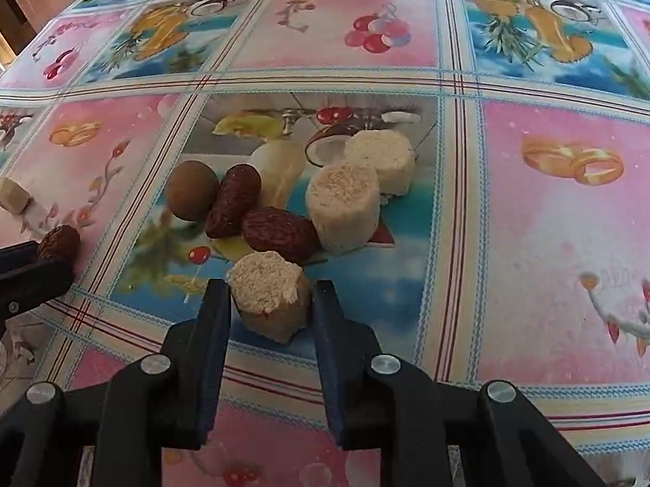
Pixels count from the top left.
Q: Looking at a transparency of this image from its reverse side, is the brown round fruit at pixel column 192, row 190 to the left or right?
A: right
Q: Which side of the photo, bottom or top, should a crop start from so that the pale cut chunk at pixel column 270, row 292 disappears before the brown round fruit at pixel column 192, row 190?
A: bottom
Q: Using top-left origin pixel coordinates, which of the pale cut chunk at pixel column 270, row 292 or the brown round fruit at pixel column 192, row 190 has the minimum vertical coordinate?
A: the brown round fruit
